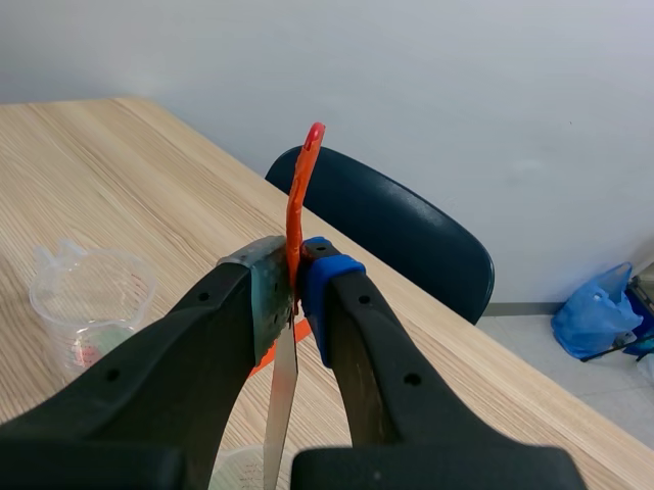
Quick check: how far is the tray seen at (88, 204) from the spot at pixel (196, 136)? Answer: I don't see any tray in this image.
